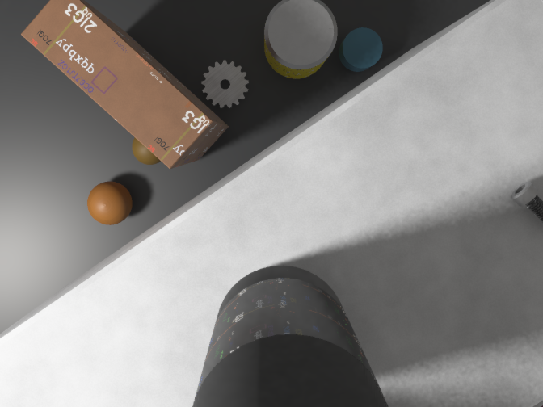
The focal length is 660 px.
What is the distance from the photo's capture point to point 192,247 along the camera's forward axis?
43.6 cm

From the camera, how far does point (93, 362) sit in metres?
0.443

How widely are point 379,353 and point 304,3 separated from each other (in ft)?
1.217

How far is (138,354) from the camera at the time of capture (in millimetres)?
443

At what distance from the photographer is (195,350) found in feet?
1.453

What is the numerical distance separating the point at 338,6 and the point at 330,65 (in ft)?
0.223

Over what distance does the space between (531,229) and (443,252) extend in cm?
6.0

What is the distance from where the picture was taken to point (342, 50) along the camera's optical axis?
73.8 centimetres

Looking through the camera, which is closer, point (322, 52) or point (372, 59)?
point (322, 52)

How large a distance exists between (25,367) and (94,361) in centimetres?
4.7

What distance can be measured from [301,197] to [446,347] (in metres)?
0.141

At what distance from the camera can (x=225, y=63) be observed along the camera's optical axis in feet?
2.495

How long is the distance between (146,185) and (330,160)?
39.9 centimetres

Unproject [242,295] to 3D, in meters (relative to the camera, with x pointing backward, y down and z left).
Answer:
(-0.384, 0.054, 0.017)

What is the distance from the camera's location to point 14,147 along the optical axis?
0.778m

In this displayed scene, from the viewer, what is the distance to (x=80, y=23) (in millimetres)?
532

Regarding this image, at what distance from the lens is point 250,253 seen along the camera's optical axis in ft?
1.433

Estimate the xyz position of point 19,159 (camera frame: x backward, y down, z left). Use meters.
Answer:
(-0.779, -0.052, 0.300)

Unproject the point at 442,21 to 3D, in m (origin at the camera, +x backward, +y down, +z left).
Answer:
(-0.768, -0.212, -0.199)
